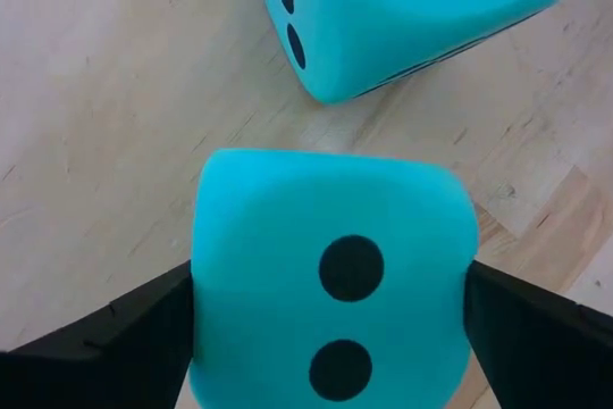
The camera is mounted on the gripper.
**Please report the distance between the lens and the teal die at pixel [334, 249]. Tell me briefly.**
Depth: 9.1 centimeters.

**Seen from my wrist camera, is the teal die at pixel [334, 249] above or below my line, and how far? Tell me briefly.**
Should be 1.5 centimeters up.

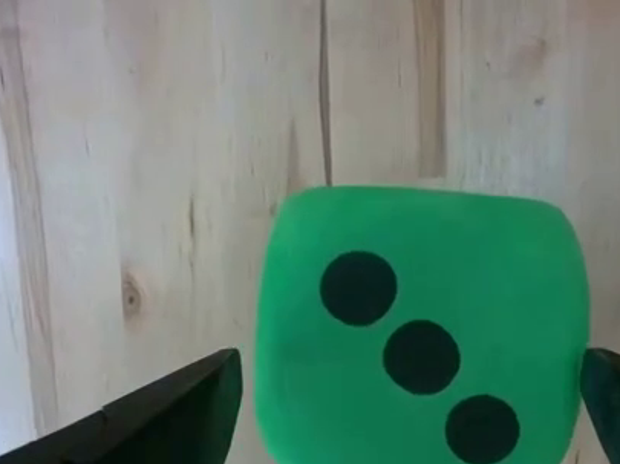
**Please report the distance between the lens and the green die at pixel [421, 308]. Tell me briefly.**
Depth: 11.0 centimeters.

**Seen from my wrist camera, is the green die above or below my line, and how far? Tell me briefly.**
Should be 1.2 centimeters up.

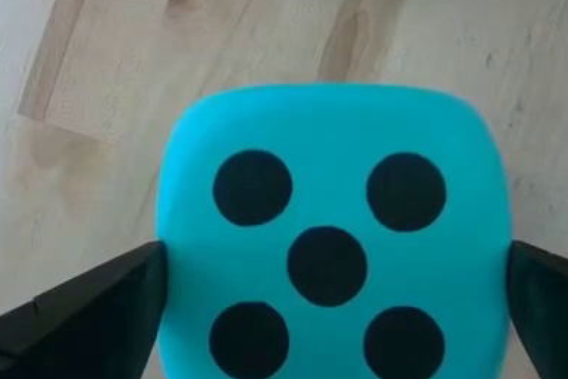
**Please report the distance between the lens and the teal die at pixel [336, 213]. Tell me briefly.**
Depth: 10.4 centimeters.

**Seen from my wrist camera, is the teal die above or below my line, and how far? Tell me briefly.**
Should be 1.2 centimeters up.

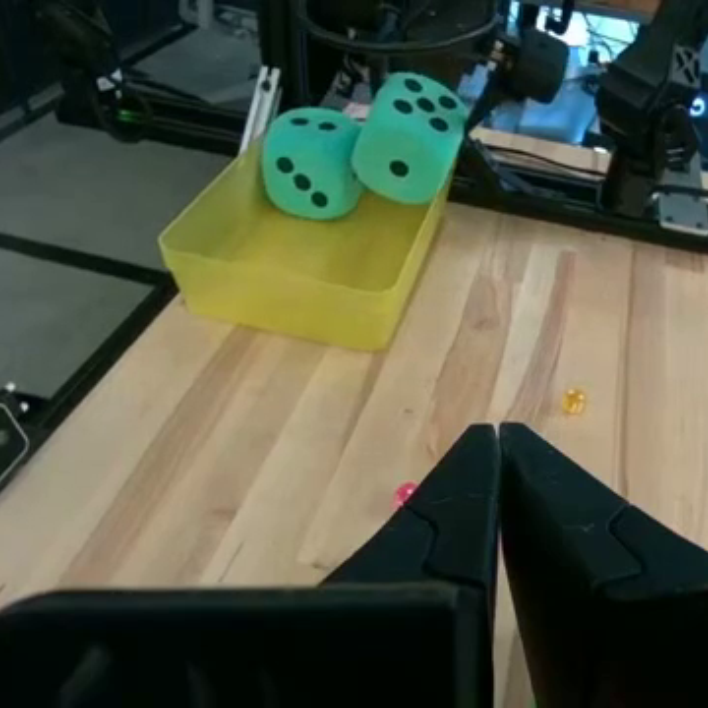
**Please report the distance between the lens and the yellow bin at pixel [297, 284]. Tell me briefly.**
Depth: 46.6 centimeters.

